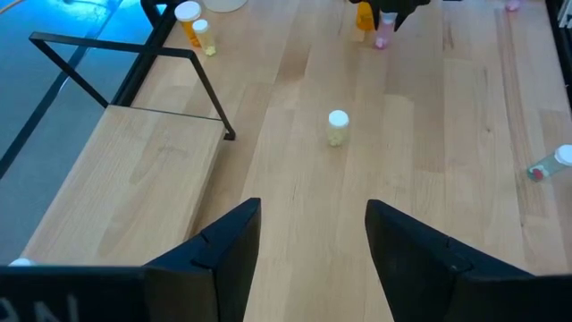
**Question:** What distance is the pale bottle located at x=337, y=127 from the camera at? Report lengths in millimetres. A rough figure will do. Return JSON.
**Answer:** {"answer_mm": 392}

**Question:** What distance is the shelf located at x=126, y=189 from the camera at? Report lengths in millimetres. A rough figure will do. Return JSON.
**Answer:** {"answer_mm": 386}

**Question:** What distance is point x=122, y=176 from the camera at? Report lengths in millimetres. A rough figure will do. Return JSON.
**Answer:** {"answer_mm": 395}

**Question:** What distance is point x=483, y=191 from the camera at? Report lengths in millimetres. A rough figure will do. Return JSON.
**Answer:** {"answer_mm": 399}

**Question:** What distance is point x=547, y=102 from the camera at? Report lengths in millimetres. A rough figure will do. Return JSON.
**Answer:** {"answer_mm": 455}

